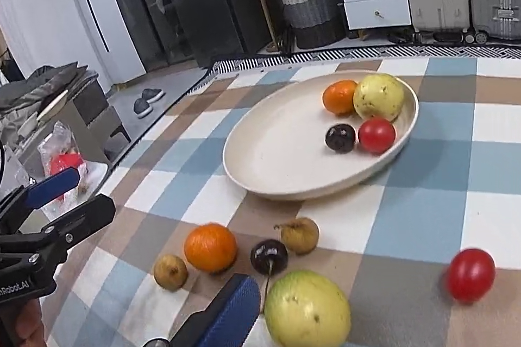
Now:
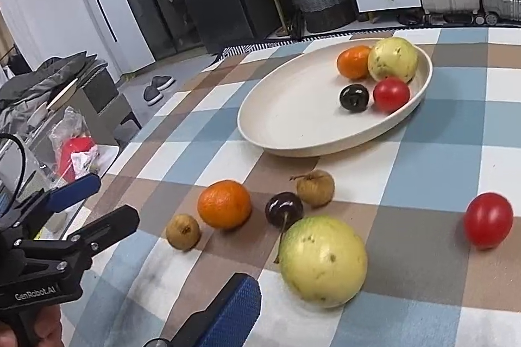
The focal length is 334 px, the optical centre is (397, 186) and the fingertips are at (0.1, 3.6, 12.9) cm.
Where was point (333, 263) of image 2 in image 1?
[317, 323]
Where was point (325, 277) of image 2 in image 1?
[309, 337]
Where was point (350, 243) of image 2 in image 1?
[333, 302]
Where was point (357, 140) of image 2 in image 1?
[341, 185]
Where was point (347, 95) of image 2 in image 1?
[333, 136]
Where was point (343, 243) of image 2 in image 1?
[326, 303]
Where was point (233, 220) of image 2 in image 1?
[219, 264]
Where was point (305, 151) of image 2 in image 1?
[289, 195]
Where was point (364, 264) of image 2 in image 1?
[348, 319]
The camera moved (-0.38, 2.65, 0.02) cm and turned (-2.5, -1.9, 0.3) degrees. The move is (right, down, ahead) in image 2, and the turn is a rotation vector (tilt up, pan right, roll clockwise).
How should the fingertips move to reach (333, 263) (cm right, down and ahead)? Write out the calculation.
In image 1: (317, 323)
Lens distortion: too large to triangulate
Depth by eye ≈ 17.3 cm
Right of the camera = (x - centre x) × depth / focal length = (333 - 397) × 17.3 / 334 = -3.3 cm
Down from the camera = (y - centre y) × depth / focal length = (263 - 186) × 17.3 / 334 = 4.0 cm
Offset = (right, down, depth) - fingertips = (-3.3, 4.0, 17.3) - (0.1, 3.6, 12.9) = (-3.4, 0.4, 4.4) cm
Between the fingers? no
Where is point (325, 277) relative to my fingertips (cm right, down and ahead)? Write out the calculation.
In image 1: (309, 337)
Lens distortion: too large to triangulate
Depth by eye ≈ 17.1 cm
Right of the camera ≈ -3.8 cm
Down from the camera ≈ 4.9 cm
Offset = (right, down, depth) - fingertips = (-3.8, 4.9, 17.1) - (0.1, 3.6, 12.9) = (-3.9, 1.3, 4.2) cm
Between the fingers? no
